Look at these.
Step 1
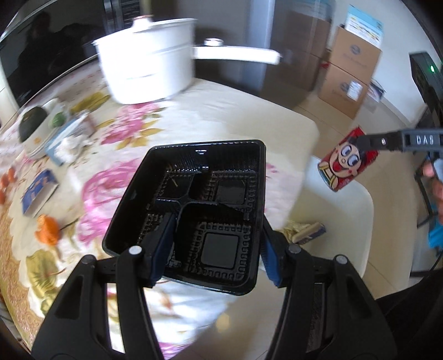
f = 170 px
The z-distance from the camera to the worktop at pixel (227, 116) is 30 cm.
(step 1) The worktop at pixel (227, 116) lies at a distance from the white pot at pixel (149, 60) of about 19 cm.
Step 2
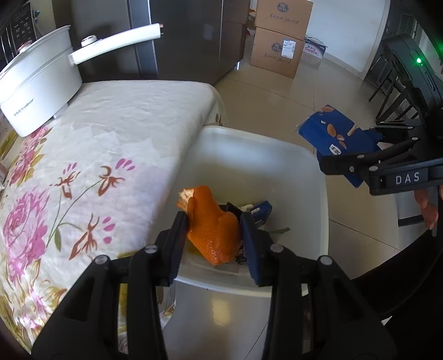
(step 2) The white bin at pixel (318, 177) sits 23 cm from the camera.
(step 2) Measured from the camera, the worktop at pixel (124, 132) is 19 cm away.
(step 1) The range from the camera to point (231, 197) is 13 cm.
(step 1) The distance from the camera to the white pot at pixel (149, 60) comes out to 25 cm.
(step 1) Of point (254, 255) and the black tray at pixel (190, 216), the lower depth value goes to point (254, 255).
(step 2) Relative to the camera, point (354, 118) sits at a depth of 79 cm.
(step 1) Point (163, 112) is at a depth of 31 cm.
